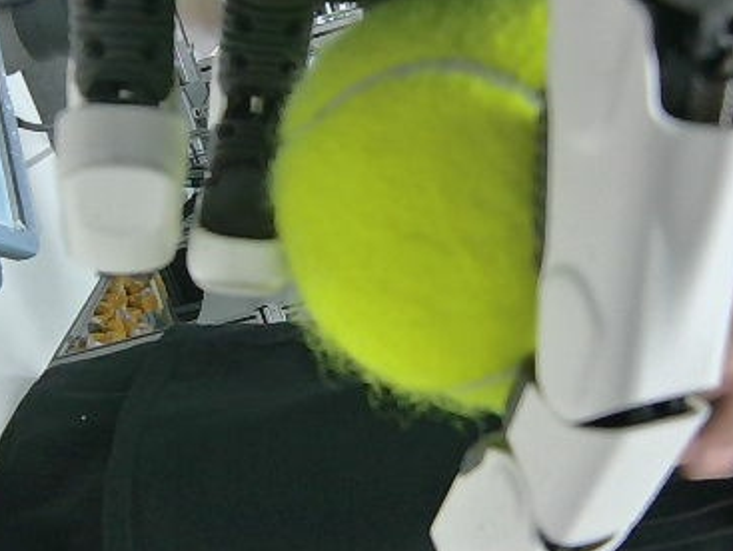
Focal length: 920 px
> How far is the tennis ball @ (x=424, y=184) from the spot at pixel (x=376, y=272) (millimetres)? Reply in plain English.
A straight line from the tennis ball @ (x=424, y=184) to the spot at pixel (x=376, y=272) would be 13 mm long.
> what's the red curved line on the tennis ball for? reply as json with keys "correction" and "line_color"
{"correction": "the curved line on the ball isn't red, it's a pale whitish grey seam", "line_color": "whitish grey"}
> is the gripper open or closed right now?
it's partly open, with its fingers spread around a ball.
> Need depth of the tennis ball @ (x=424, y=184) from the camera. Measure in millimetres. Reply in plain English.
The tennis ball @ (x=424, y=184) sits 106 mm from the camera.
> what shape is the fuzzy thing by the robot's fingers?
round, like a sphere
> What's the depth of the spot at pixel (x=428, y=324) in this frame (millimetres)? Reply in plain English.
The estimated depth of the spot at pixel (x=428, y=324) from the camera is 113 mm.
